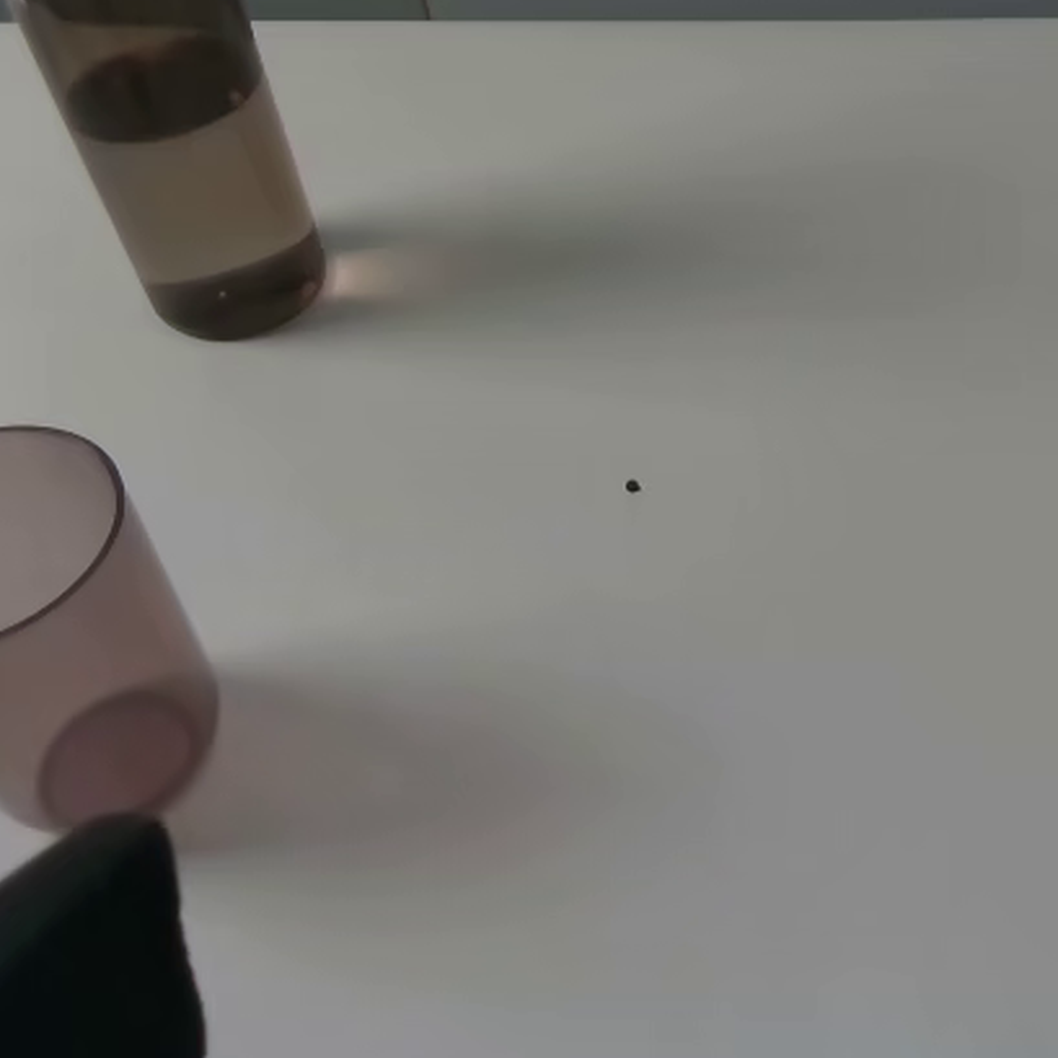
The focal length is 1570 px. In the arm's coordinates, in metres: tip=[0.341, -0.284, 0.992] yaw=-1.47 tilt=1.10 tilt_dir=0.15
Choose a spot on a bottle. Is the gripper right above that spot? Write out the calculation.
Bottle: at (166, 122)
Where the gripper would land: below the picture
Gap right in the picture ≈ -0.185 m
Gap up in the picture ≈ 0.346 m
Picture right, in the arm's axes = (cos(yaw), sin(yaw)) = (cos(-1.47), sin(-1.47)) = (0.101, -0.995)
Picture up, in the arm's axes = (-sin(yaw), cos(yaw)) = (0.995, 0.101)
Move = gap right × picture right + gap up × picture up = -0.185 × (0.101, -0.995) + 0.346 × (0.995, 0.101) = (0.326, 0.219) m
Target = tip + move = (0.341, -0.284) + (0.326, 0.219) = (0.667, -0.065) m
Length of the move = √(0.326² + 0.219²) = 0.393 m
Lined up (within 0.02 m)? 0.393 ≥ 0.02, so no
